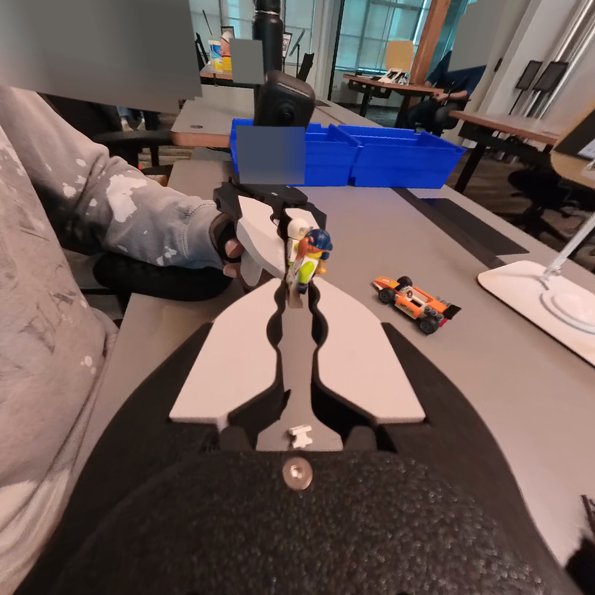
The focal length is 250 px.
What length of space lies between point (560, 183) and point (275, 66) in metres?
1.57

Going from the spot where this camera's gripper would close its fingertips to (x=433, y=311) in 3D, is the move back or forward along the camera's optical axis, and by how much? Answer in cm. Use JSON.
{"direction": "forward", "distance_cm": 16.0}

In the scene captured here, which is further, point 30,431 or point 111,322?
point 111,322

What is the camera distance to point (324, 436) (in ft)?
0.71

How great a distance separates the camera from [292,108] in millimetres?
203

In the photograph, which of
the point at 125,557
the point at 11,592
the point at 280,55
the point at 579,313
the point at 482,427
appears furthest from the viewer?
the point at 280,55

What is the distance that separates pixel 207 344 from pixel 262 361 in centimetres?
2.1

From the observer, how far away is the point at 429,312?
30.8 cm

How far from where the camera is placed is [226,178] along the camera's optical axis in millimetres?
620

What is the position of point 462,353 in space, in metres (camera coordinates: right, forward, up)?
(0.196, 0.296, -0.067)

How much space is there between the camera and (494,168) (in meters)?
3.75

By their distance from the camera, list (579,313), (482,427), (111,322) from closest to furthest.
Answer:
1. (482,427)
2. (111,322)
3. (579,313)

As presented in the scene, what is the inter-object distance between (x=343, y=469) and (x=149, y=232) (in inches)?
13.22

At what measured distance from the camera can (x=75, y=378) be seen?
20.6cm

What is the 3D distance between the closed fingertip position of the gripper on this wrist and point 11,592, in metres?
0.25

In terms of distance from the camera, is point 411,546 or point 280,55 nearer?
point 411,546

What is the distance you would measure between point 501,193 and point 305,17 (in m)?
5.21

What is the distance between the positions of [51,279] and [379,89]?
384.3cm

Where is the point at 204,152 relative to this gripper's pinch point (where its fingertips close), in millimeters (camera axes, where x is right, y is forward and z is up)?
(-282, 614, 431)

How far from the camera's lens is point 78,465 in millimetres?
185

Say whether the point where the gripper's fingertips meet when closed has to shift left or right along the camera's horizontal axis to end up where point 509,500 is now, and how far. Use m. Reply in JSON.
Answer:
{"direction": "right", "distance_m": 0.042}

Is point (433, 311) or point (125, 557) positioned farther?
point (433, 311)

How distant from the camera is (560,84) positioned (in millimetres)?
3451

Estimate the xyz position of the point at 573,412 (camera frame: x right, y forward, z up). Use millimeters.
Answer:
(281, 254, -117)

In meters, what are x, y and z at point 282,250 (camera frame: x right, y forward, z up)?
(-0.009, 0.157, 0.030)

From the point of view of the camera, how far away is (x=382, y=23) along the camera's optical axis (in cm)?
491.0

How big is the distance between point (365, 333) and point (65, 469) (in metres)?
0.25
